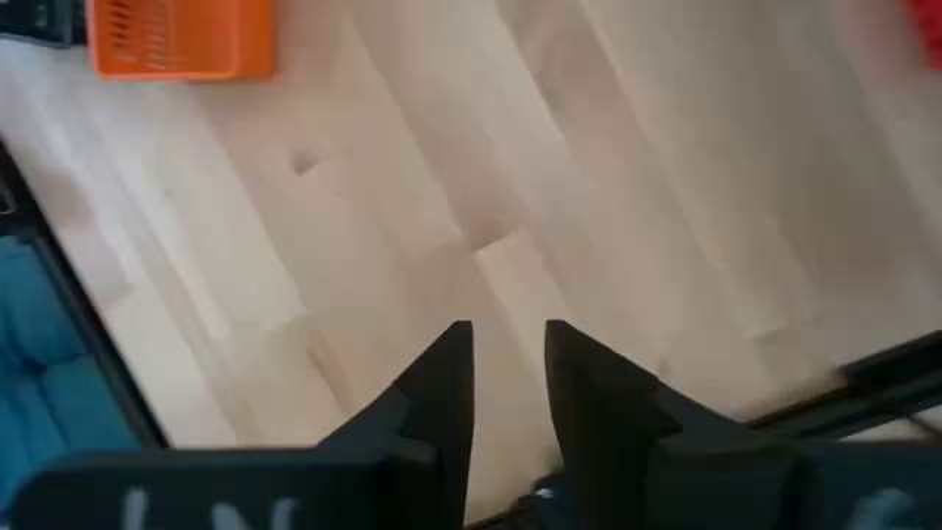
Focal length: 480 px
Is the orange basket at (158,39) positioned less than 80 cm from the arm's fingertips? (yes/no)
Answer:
yes
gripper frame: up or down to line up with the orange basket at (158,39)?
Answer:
up
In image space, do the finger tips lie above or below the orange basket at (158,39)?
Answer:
below
